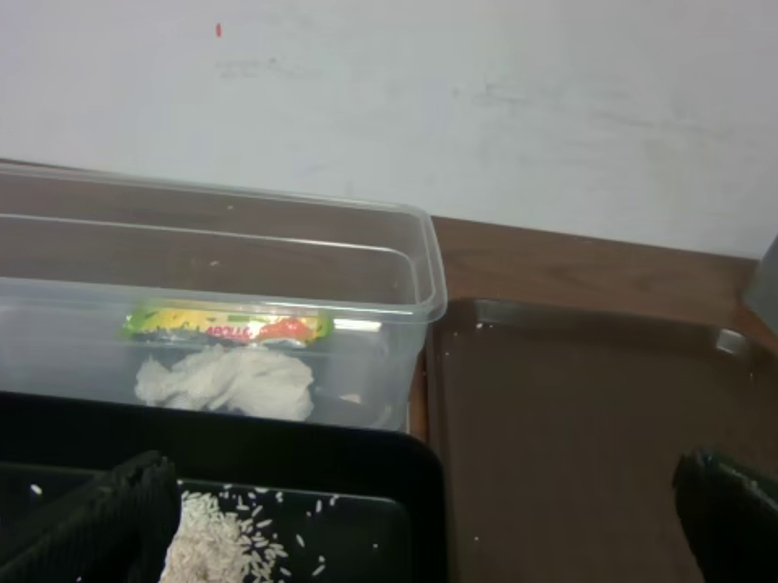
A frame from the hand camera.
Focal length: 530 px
In the gripper's forward direction, the gap from the tips to the black tray at (x=44, y=439) measures 132 millimeters.
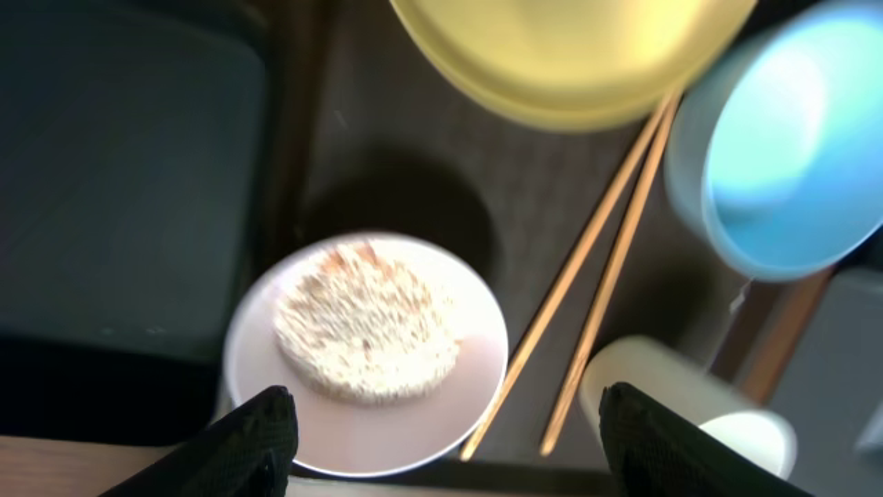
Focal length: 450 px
In the gripper's forward direction, the gap from the tips to the bowl at (x=363, y=441) measures 89 millimeters.
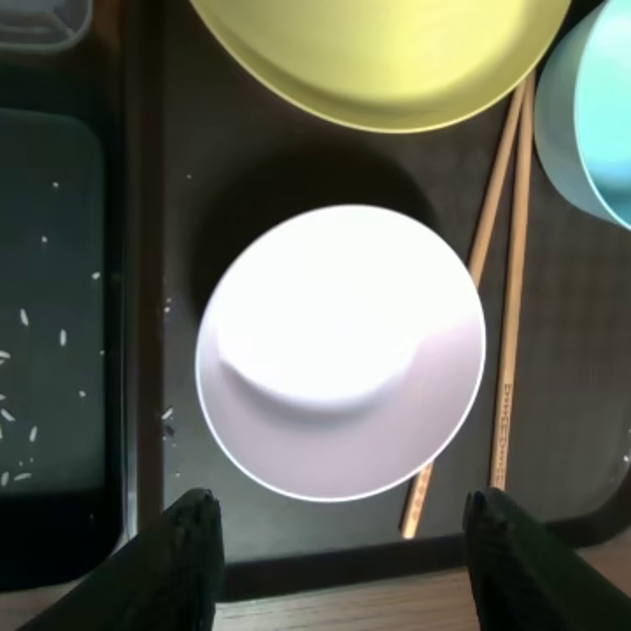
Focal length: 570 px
In the gripper's forward direction, the gap from the tips to the black tray at (x=262, y=163) measures 177 millimeters.
